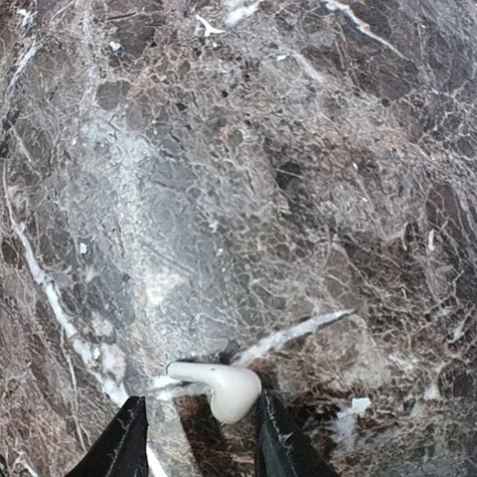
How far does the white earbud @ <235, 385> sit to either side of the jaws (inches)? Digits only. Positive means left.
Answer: -0.4
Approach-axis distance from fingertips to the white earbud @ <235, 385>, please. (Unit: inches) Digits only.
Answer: 0.3
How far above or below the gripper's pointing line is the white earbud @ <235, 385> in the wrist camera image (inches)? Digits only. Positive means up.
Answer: 0.2
